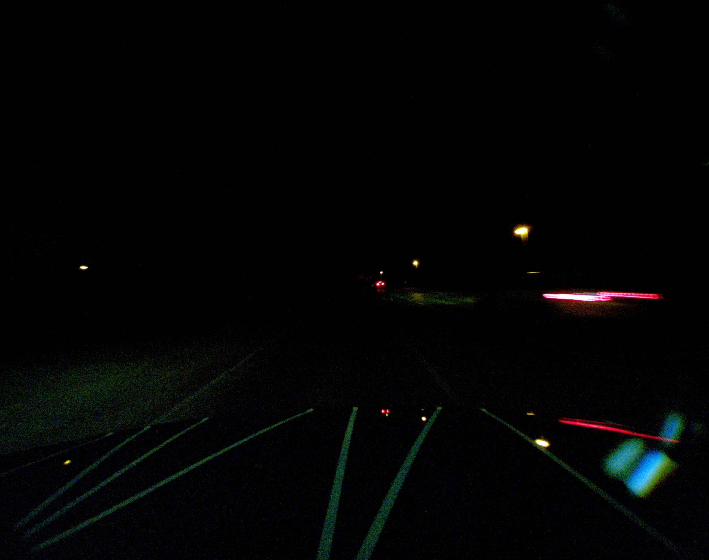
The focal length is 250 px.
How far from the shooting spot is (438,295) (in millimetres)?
23361

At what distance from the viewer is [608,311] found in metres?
5.00

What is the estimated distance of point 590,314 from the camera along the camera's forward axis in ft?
17.2

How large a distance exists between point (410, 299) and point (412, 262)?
30.2m

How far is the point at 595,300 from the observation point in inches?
207

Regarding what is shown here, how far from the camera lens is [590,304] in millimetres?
5313

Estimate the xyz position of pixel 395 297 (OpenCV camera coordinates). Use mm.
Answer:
(3749, 1384, 23750)

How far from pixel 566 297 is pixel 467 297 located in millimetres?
14095

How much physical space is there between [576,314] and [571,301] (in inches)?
11.9

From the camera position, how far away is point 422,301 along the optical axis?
60.6 ft

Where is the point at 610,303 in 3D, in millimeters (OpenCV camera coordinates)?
(5056, 419, 4944)

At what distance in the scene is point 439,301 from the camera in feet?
58.7

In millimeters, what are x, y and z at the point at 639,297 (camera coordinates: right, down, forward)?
(5446, 289, 4789)

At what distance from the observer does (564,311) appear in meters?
5.89

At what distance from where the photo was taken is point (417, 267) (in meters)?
40.7
